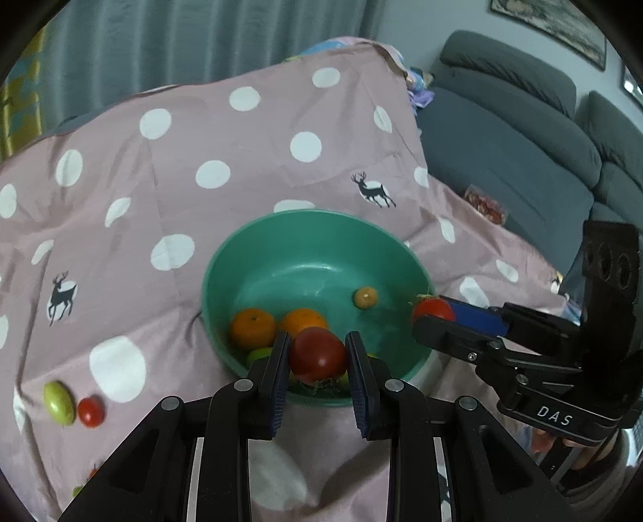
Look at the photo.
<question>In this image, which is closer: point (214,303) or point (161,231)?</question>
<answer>point (214,303)</answer>
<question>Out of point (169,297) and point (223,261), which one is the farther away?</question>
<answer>point (169,297)</answer>
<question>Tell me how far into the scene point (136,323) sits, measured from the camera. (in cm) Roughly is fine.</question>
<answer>around 22 cm</answer>
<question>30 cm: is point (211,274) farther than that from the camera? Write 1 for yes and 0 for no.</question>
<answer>0</answer>
